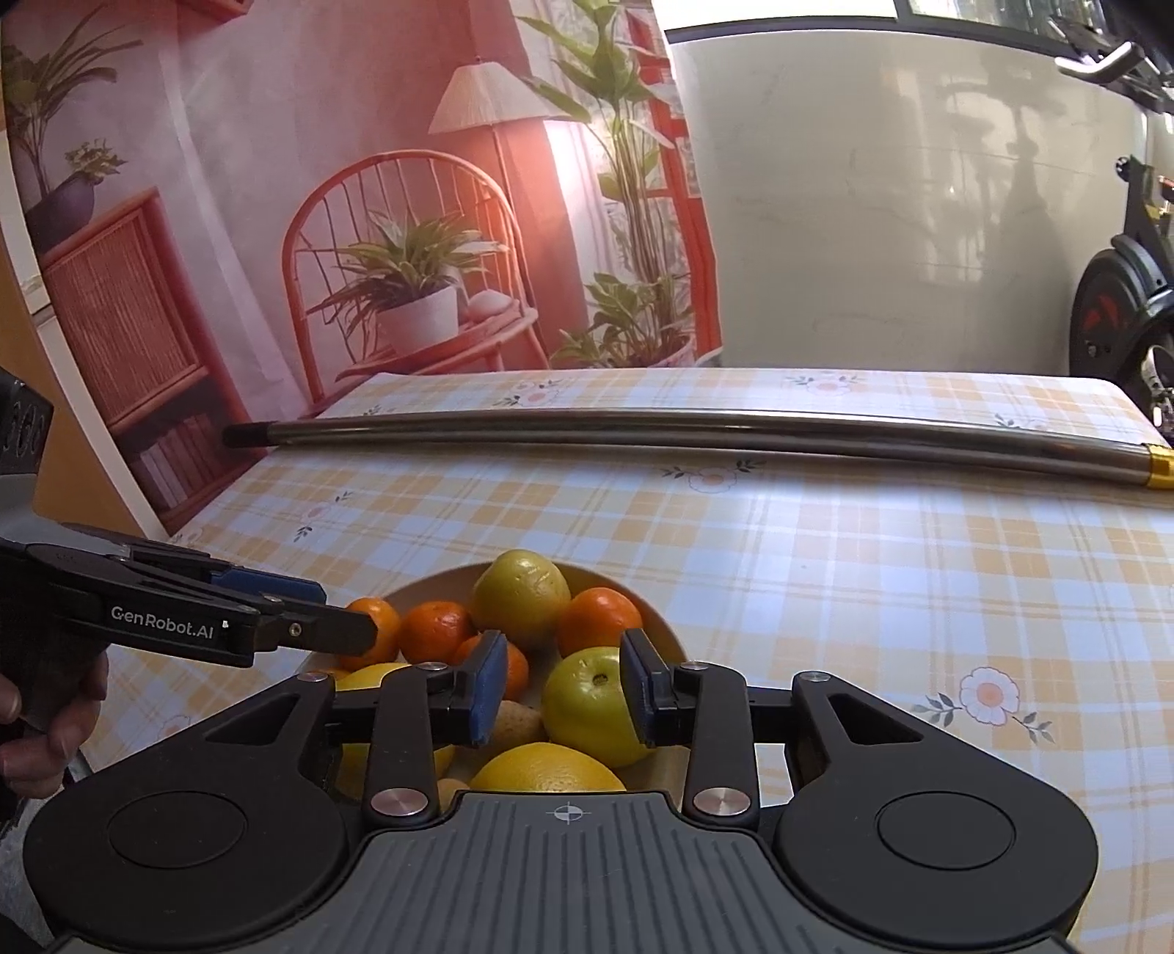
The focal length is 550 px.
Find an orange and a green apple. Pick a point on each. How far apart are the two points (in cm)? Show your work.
Orange: at (596, 617), depth ≈ 21.9 cm
Green apple: at (585, 707), depth ≈ 17.9 cm
Offset in the image plane ≈ 2.5 cm
Depth offset = 21.9 - 17.9 = 4.0 cm
Total distance = √(offset in the image plane² + depth offset²) = √(2.5² + 4.0²) = 4.7 cm
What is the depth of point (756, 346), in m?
1.316
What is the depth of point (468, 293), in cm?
84.5
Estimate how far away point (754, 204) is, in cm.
110.8
